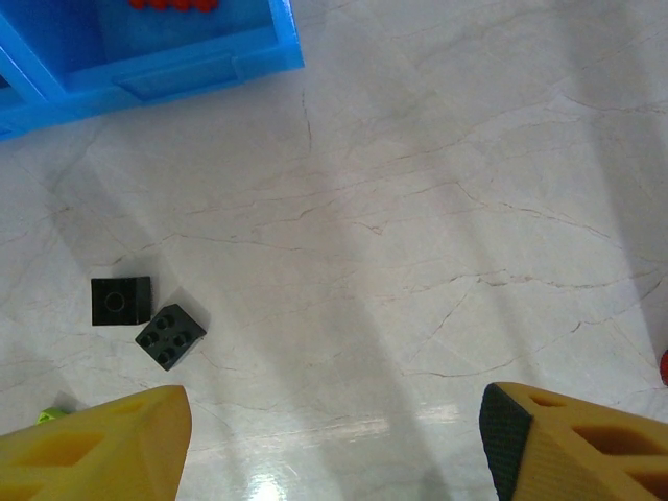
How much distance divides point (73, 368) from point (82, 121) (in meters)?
0.180

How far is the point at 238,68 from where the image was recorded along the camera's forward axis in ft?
0.820

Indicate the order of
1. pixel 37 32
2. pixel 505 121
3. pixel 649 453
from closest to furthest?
pixel 649 453 → pixel 37 32 → pixel 505 121

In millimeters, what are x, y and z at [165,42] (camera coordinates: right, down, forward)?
(-118, -151, 292)

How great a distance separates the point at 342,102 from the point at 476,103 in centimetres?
9.4

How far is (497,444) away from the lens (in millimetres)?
86

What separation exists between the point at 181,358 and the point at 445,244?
198 millimetres

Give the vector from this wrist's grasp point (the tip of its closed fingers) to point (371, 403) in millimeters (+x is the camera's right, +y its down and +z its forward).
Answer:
(28, 71, 194)

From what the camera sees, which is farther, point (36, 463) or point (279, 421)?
point (279, 421)

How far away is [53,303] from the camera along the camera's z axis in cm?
29.6

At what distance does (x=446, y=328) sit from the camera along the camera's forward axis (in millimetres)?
285

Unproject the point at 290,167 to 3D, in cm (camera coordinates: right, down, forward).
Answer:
(-2.7, -6.0, 29.1)

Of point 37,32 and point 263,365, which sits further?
point 263,365

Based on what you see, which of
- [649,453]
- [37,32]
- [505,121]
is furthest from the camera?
[505,121]

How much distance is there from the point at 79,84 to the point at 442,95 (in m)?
0.232

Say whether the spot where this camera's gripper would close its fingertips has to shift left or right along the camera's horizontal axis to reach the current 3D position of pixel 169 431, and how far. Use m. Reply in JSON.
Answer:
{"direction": "left", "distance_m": 0.034}

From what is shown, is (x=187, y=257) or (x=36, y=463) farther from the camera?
(x=187, y=257)

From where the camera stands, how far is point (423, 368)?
285 mm

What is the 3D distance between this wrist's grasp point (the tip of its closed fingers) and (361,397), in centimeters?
20.6

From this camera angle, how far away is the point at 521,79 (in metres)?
0.286

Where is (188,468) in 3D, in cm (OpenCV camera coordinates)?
(-10.1, 15.5, 29.1)

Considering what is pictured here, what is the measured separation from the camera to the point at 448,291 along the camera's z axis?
28.6cm

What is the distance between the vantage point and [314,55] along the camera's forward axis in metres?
0.291

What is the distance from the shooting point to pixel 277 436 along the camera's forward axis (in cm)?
28.8

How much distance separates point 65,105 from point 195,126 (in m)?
0.080

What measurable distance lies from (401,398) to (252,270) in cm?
13.8

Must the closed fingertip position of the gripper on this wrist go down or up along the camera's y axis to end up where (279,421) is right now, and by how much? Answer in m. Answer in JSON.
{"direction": "down", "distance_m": 0.084}
